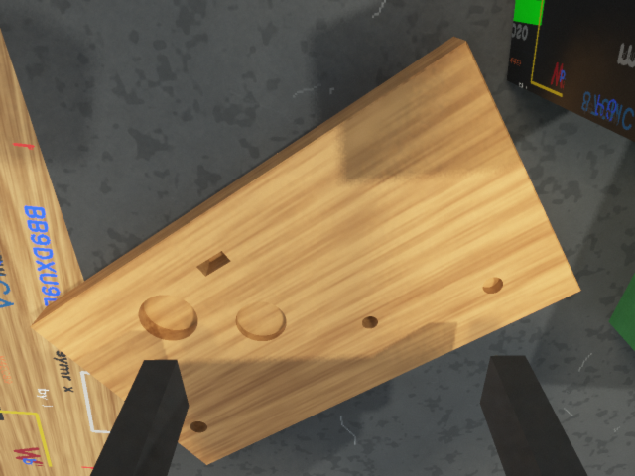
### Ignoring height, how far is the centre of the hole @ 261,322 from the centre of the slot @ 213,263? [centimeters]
Approx. 2.9 cm.

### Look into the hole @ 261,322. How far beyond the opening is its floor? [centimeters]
Approx. 0.3 cm.

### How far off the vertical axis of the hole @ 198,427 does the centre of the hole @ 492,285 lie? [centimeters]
Approx. 13.3 cm.

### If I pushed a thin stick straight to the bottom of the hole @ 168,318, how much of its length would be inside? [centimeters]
Approx. 0.6 cm.

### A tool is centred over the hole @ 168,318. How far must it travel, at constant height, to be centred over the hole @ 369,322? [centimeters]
Approx. 7.3 cm.

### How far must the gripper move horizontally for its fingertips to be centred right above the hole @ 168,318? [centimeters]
Approx. 5.8 cm.

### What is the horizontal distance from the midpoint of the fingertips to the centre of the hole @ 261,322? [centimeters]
Approx. 2.5 cm.

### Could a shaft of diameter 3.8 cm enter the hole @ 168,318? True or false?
False.

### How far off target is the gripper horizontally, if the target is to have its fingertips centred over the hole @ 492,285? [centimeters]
Approx. 6.0 cm.

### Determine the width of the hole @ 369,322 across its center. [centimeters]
Approx. 0.6 cm.

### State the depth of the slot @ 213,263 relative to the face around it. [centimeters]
Approx. 0.9 cm.

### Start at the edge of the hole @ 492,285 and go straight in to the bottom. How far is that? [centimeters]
Approx. 0.4 cm.

